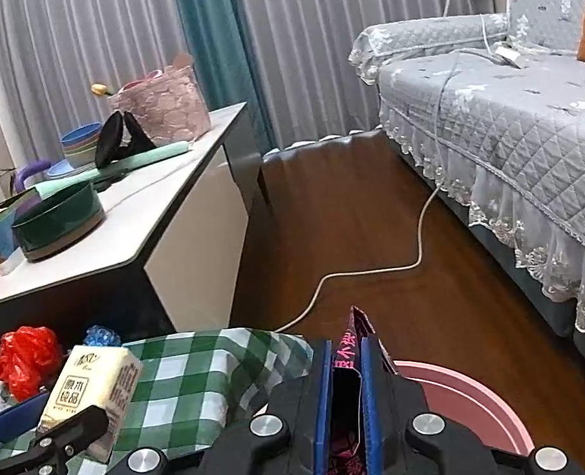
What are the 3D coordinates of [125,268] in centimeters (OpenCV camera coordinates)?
(-17.1, 3.0, 37.9)

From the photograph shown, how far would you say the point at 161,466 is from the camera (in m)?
0.065

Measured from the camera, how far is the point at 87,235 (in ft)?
1.606

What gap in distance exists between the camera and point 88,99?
80.39 inches

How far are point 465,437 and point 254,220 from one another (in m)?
1.414

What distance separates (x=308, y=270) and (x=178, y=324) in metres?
0.634

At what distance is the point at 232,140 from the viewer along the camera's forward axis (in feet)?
3.326

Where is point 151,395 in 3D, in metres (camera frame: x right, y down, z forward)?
(-0.137, 0.145, 0.338)

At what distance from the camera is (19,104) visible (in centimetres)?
192.6

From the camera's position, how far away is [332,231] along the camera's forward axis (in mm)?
1216

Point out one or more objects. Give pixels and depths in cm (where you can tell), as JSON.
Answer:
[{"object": "pink bin", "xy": [475, 399], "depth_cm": 28.5}, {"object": "white cable", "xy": [377, 271]}]

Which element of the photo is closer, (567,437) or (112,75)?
(567,437)

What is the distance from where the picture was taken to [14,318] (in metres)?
0.406

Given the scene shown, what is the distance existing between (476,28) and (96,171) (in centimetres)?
154.7

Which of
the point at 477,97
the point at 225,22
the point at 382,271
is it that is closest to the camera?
the point at 477,97

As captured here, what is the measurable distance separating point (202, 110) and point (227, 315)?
1.773ft

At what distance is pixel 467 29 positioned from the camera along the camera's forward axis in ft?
4.646

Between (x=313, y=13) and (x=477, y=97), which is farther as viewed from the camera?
(x=313, y=13)
